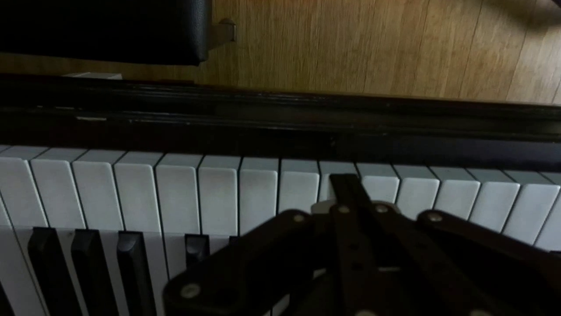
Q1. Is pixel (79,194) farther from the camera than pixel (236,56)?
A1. No.

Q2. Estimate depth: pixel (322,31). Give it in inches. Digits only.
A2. 33.1

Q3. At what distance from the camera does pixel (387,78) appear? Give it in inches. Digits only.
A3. 34.9

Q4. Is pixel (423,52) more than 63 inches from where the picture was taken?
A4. No.

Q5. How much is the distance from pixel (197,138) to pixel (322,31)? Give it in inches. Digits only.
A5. 29.0

